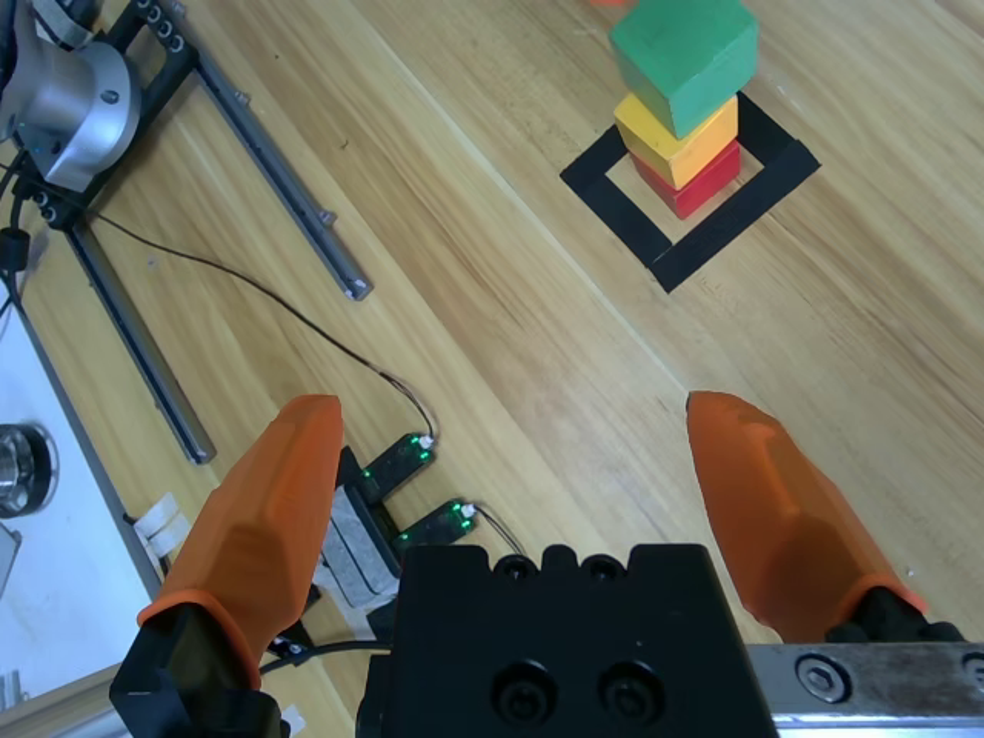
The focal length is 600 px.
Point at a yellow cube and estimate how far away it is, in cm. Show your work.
Location: (674, 157)
Opposite edges: (625, 140), (728, 143)
Size in the image = sqrt((728 - 625)^2 + (143 - 140)^2) = 103 px
True size ≈ 4.9 cm
Distance from the camera = focal length * true size / size in the image = 600 * 4.9 / 103 = 28.5 cm
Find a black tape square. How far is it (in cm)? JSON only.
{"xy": [787, 160], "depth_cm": 32.3}
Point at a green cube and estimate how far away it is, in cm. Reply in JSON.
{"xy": [684, 53], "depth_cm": 22.8}
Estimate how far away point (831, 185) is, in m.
0.315
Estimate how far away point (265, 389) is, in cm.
45.5
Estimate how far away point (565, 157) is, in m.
0.372
